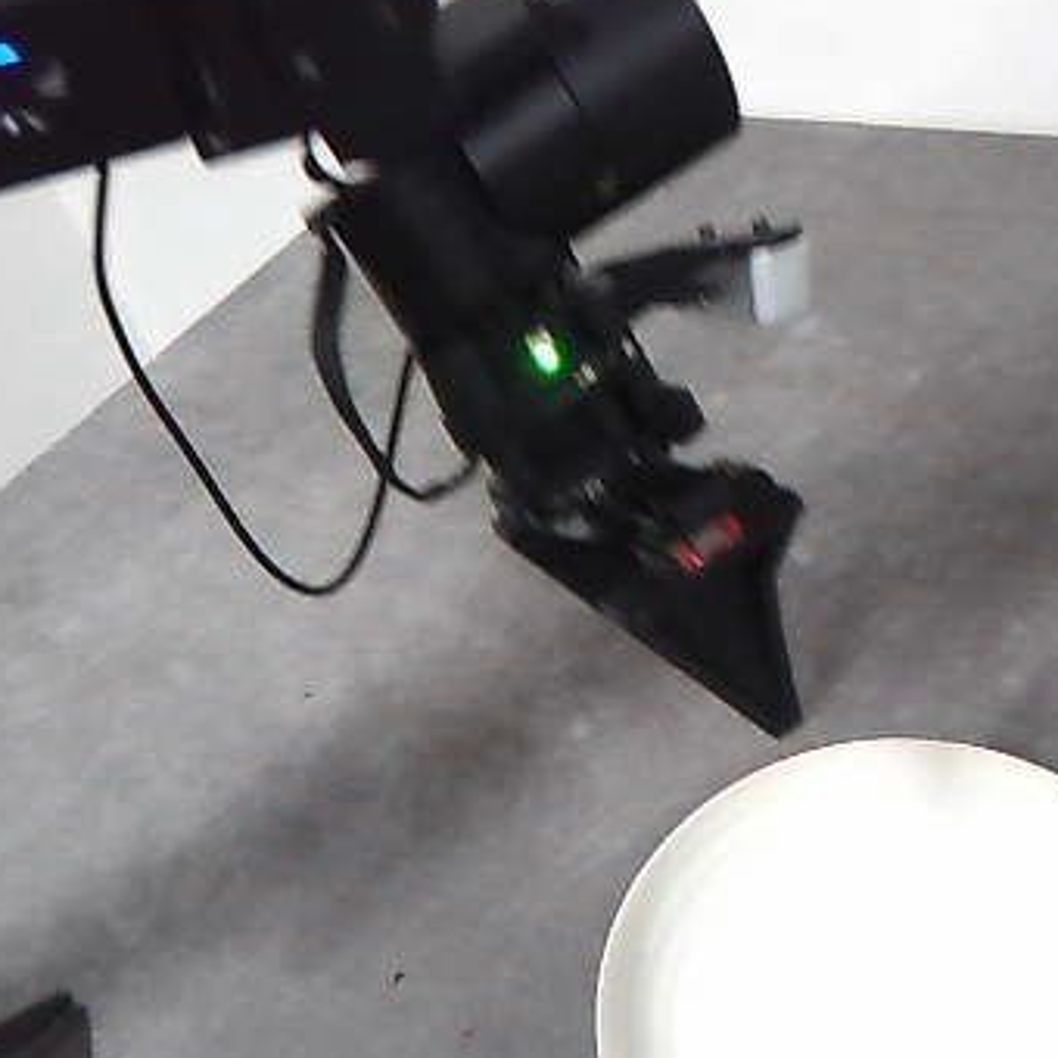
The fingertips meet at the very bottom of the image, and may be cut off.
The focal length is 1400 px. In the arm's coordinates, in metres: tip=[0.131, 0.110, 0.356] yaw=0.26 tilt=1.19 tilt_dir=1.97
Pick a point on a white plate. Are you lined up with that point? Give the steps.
White plate: pixel (872, 966)
Going straight down, the gripper lands: below the image
Error right in the image ≈ -0.002 m
Error up in the image ≈ 0.222 m
Image right, in the arm's axes = (cos(yaw), sin(yaw)) = (cos(0.26), sin(0.26)) = (0.966, 0.257)
Image up, in the arm's axes = (-sin(yaw), cos(yaw)) = (-0.257, 0.966)
Move = error right * image right + error up * image up = -0.002 * (0.966, 0.257) + 0.222 * (-0.257, 0.966) = (-0.059, 0.214) m
Target = tip + move = (0.131, 0.110) + (-0.059, 0.214) = (0.072, 0.324) m
Length of the move = sqrt((-0.059)^2 + 0.214^2) = 0.222 m
Lined up (within 0.02 m)? 0.222 >= 0.02, so no
